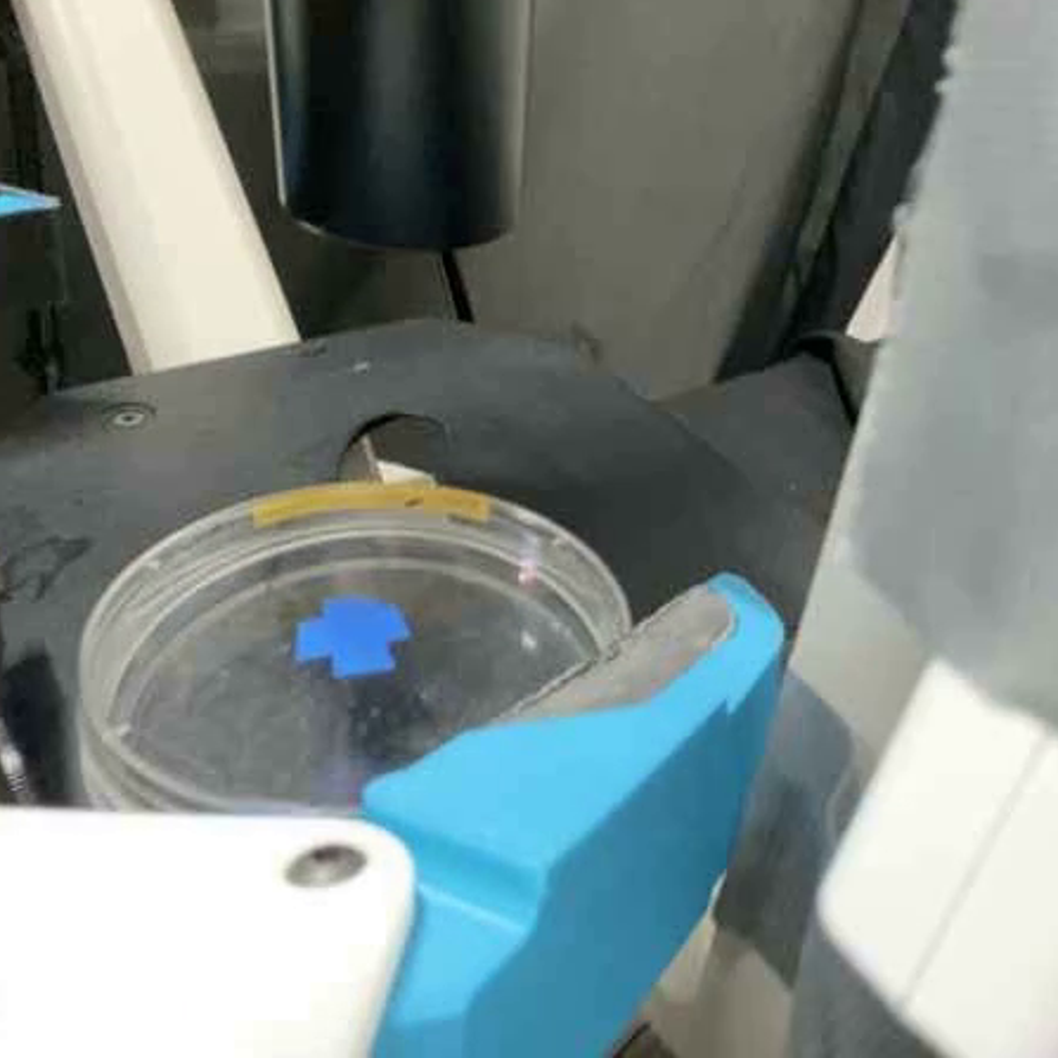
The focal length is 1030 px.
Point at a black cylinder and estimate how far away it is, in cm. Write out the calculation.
Location: (394, 114)
Opposite edges: (273, 87), (524, 87)
Size in the image = 524 - 273 = 251 px
Physical size ≈ 4.4 cm
Depth = focal length × physical size / size in the image = 1030 × 4.4 / 251 = 18.1 cm
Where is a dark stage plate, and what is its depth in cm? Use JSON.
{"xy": [604, 457], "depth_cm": 29.1}
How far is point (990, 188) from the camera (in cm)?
7.1
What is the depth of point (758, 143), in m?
1.020
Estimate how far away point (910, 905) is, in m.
0.074
